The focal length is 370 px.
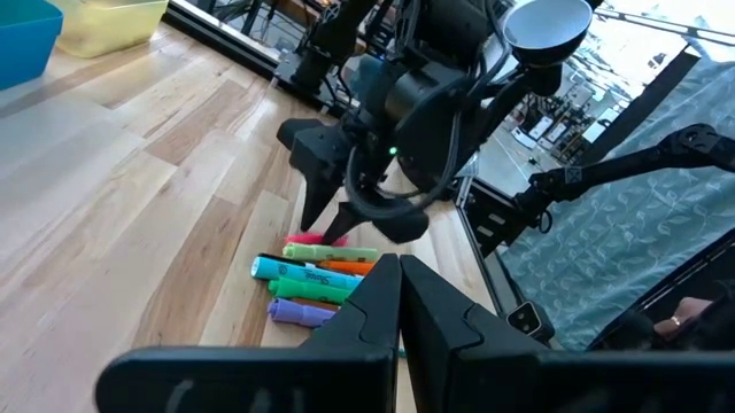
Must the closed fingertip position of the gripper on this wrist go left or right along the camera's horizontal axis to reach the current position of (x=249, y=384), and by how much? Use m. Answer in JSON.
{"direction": "left", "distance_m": 0.021}

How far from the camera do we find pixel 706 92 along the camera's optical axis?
2.059 m

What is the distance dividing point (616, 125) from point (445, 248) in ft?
8.285

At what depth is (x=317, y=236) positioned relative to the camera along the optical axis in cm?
40.5

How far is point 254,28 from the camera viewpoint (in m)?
2.691

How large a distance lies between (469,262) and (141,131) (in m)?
0.487

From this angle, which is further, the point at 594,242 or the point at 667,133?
the point at 594,242

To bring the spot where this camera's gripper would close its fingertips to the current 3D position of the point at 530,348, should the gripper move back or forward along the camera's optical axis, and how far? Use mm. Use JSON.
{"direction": "back", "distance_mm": 51}

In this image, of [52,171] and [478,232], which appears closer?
[52,171]

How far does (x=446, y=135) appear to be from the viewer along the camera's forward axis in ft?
0.938

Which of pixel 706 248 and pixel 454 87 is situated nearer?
pixel 454 87

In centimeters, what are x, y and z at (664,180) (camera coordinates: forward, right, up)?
(214.3, 171.5, 17.2)

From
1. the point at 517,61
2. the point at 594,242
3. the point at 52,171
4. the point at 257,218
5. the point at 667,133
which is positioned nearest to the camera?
the point at 52,171

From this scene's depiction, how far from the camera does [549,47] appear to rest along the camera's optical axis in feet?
1.822

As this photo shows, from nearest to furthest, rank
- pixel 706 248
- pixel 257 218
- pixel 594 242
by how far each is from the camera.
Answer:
pixel 257 218 → pixel 706 248 → pixel 594 242

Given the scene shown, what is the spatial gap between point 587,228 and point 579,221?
0.317ft

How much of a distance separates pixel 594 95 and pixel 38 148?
17.672ft

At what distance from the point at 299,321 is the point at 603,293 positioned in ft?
8.327

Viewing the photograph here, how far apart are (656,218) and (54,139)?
8.722 ft

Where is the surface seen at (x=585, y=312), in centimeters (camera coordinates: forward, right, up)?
(237.4, 138.5, -65.9)

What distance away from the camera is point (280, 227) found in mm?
412

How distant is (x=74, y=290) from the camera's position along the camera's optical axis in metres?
0.248

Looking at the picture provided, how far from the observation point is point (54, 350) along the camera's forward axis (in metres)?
0.218

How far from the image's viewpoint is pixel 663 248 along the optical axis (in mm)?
2066

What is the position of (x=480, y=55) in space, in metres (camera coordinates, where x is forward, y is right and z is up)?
(0.320, 0.096, 0.134)

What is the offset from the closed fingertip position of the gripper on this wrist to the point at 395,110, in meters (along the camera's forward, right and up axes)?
(0.187, 0.011, 0.098)

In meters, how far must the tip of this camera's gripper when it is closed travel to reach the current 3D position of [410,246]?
0.435
